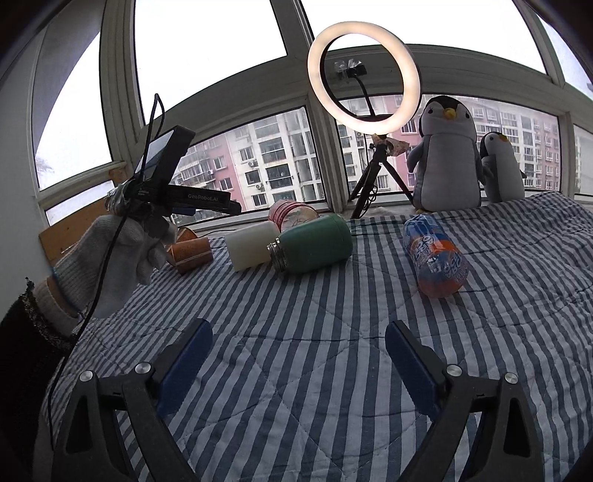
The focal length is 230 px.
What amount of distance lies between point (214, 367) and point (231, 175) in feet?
2.08

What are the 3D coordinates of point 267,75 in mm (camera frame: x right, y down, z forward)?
(-80, -477, 458)

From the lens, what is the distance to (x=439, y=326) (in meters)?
0.20

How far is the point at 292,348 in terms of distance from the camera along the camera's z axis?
0.23m

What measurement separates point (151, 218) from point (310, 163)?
1.687 ft

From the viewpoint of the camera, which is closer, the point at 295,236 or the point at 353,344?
the point at 353,344

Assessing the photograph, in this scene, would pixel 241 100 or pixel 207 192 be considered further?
pixel 241 100

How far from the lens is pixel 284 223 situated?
42.3 cm

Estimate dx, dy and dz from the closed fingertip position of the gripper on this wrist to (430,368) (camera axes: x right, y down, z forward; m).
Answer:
(0.048, 0.005, -0.062)

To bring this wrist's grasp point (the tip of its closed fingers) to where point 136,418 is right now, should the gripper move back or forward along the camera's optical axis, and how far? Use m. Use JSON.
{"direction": "back", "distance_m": 0.088}

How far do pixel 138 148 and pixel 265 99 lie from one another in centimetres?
53.7

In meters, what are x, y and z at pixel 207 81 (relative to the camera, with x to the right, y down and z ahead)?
(-0.275, -0.539, 0.506)

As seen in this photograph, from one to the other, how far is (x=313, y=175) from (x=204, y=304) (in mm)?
480

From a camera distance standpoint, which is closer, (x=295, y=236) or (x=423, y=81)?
(x=295, y=236)

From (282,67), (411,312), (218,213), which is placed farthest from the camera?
(218,213)

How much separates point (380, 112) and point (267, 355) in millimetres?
485

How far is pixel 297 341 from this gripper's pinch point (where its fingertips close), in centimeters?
12.6

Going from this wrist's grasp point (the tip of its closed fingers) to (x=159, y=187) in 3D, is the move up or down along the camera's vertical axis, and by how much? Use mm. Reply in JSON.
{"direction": "up", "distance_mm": 111}

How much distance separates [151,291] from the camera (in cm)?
42.9

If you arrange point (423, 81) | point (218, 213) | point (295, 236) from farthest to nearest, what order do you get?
point (218, 213) > point (423, 81) > point (295, 236)

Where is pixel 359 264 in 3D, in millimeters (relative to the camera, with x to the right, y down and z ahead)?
(97, 10, 350)

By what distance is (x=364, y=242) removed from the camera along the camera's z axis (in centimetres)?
41.1

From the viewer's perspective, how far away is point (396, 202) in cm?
56.2

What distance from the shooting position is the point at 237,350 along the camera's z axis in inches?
9.64

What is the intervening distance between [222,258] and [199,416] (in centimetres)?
35.6

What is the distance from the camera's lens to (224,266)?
0.45 m

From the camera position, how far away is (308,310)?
0.28m
